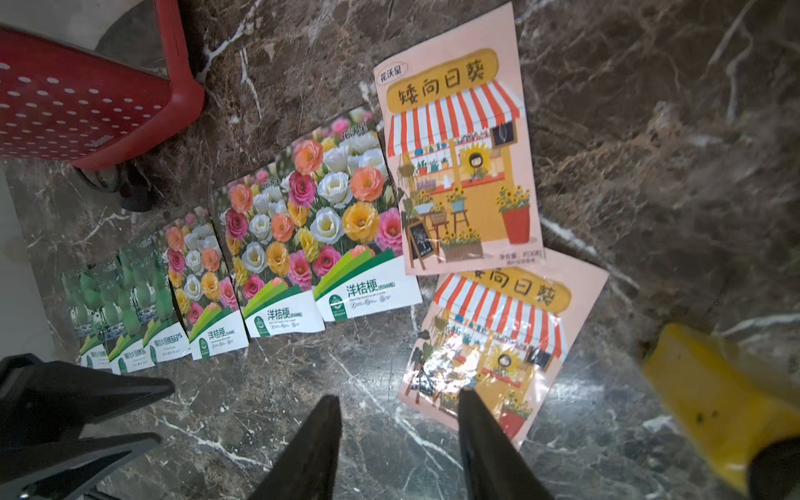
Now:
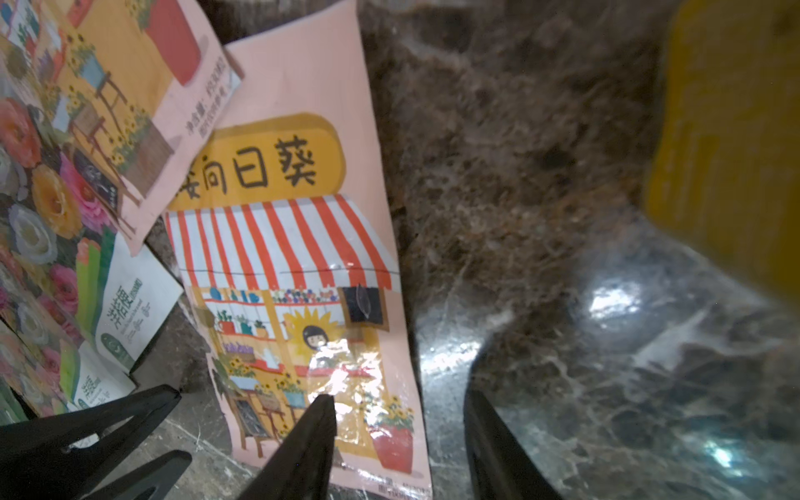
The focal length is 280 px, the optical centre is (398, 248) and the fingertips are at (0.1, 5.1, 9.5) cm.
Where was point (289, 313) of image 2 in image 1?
[499, 345]
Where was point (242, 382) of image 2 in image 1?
[438, 364]
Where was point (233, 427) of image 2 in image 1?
[406, 381]
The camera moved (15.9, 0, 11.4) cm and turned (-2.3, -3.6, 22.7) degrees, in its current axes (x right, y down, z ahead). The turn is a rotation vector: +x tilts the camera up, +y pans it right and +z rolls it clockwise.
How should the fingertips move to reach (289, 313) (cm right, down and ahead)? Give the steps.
Same point in image 1: (499, 345)
Lens distortion: small
Corrected for the turn = (499, 345) rotated by (2.3, 3.6, -22.7) degrees = (546, 285)
Shift in x = 546 - 289 = 257 px
Pixels from centre = 546 - 398 = 148 px
Depth = (focal length × move right - pixels from centre × move ahead) / shift = (280 × 15.9 - 148 × 11.4) / 257 = (4452 - 1687.2) / 257 = 2764.8 / 257 = 10.8 cm
Right of the camera ≈ -4.1 cm
Down from the camera ≈ 2.3 cm
From the fingertips = (right, down, depth) - fingertips = (-4.1, 2.3, 10.8) - (0.1, 5.1, 9.5) = (-4.2, -2.8, 1.3) cm
Would the fingertips close on that exact spot? no
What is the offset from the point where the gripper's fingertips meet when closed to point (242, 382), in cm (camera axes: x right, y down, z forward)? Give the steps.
Same point in image 1: (438, 364)
Lens distortion: small
Corrected for the turn = (438, 364) rotated by (2.3, 3.6, -22.7) degrees = (495, 325)
Shift in x = 495 - 242 = 253 px
Pixels from centre = 495 - 398 = 97 px
Depth = (focal length × move right - pixels from centre × move ahead) / shift = (280 × 15.9 - 97 × 11.4) / 253 = (4452 - 1105.8) / 253 = 3346.2 / 253 = 13.2 cm
Right of the camera ≈ -7.4 cm
Down from the camera ≈ 5.9 cm
From the fingertips = (right, down, depth) - fingertips = (-7.4, 5.9, 13.2) - (0.1, 5.1, 9.5) = (-7.5, 0.8, 3.7) cm
Would the fingertips close on that exact spot? no
